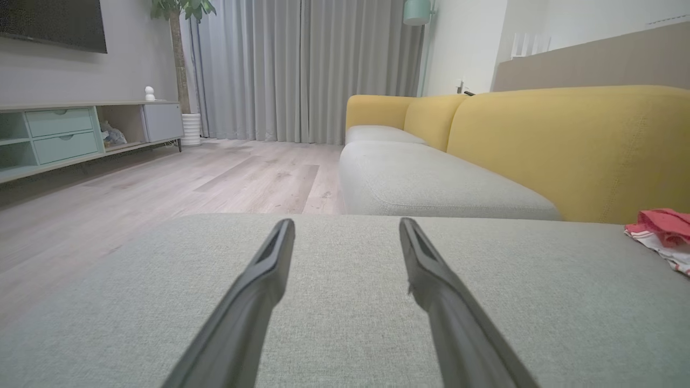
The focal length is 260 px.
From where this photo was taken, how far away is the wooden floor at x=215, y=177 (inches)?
75.6 inches
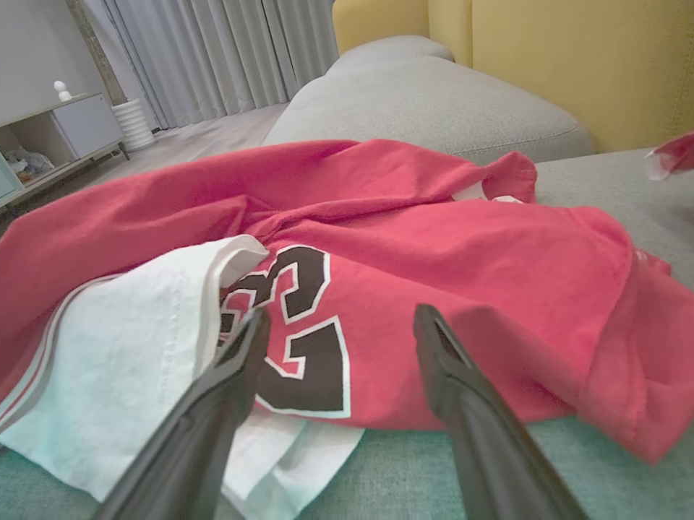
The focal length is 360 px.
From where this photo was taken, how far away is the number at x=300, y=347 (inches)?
5.8 inches
